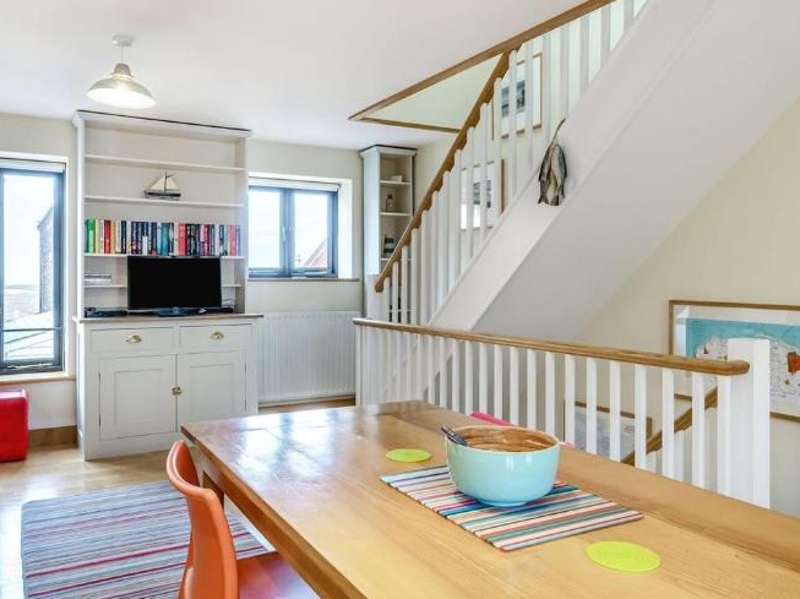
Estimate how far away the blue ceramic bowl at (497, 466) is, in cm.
119.9
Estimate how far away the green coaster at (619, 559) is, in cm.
100.5
